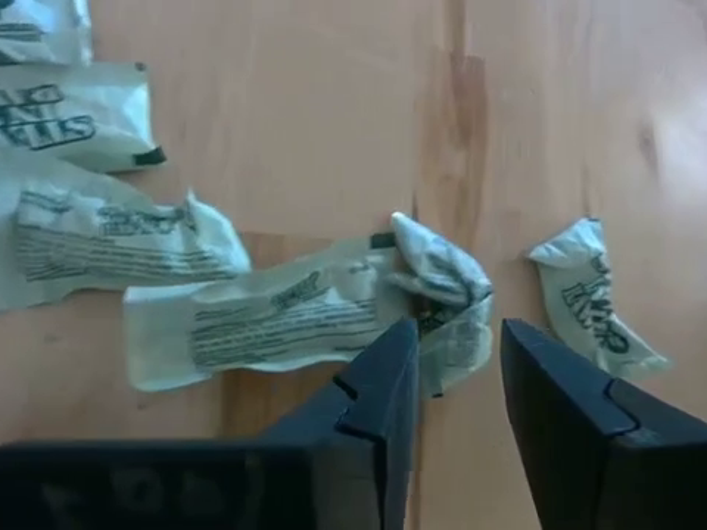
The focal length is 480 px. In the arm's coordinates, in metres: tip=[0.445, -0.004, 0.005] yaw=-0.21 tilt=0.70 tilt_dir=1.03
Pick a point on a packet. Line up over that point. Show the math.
Packet: at (68, 112)
Going straight down, the gripper lands at: (461, 350)
Error right in the picture ~ -0.090 m
Error up in the picture ~ 0.046 m
Picture right, in the arm's axes = (cos(yaw), sin(yaw)) = (cos(-0.21), sin(-0.21)) = (0.978, -0.208)
Picture up, in the arm's axes = (-sin(yaw), cos(yaw)) = (0.208, 0.978)
Move = error right * picture right + error up * picture up = -0.090 * (0.978, -0.208) + 0.046 * (0.208, 0.978) = (-0.078, 0.064) m
Goal = tip + move = (0.445, -0.004) + (-0.078, 0.064) = (0.367, 0.060) m
Distance to move = sqrt((-0.078)**2 + 0.064**2) = 0.101 m
Already lined up (within 0.02 m)? 0.101 >= 0.02, so no
